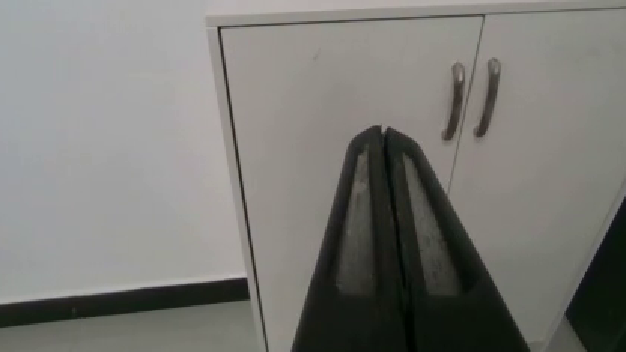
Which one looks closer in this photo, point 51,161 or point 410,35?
point 410,35

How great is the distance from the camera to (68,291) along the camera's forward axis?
1022 mm

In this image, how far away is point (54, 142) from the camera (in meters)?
0.80

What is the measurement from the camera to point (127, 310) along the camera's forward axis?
1067 millimetres

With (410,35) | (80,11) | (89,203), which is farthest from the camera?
(89,203)

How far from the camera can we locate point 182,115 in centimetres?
80.0

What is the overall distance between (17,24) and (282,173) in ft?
1.44

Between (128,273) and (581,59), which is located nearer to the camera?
(581,59)

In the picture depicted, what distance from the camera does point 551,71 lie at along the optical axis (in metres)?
0.53

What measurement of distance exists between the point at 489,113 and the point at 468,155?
0.07 m

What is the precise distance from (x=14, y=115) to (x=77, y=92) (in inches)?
4.12

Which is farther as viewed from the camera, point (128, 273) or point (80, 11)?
point (128, 273)

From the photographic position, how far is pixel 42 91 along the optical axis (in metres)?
0.75

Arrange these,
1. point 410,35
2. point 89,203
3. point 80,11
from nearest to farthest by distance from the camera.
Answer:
point 410,35, point 80,11, point 89,203

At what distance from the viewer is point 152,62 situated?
739mm

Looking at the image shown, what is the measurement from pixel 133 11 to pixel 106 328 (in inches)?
26.70

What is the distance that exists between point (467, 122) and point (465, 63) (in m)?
0.08

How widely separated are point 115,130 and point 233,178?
0.36 m

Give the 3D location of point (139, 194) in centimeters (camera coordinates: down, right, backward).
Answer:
(3.3, -30.6, -89.2)

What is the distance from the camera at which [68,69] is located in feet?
2.40

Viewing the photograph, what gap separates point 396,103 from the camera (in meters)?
0.52

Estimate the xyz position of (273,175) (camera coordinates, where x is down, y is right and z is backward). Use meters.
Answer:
(-0.001, -0.043, -0.556)

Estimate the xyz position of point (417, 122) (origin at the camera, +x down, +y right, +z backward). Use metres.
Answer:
(-0.060, 0.118, -0.543)
